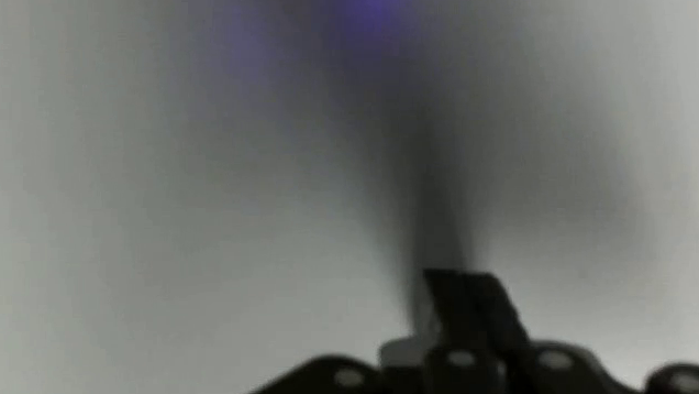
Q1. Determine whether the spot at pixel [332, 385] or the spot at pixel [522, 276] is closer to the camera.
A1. the spot at pixel [332, 385]

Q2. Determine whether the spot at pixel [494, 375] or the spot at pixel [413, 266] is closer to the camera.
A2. the spot at pixel [494, 375]

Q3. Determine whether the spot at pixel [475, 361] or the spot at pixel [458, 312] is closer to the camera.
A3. the spot at pixel [475, 361]

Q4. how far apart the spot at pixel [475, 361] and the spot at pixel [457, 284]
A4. 3.4 centimetres

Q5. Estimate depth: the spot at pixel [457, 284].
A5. 15.9 centimetres

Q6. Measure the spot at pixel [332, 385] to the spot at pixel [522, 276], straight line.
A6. 8.4 centimetres

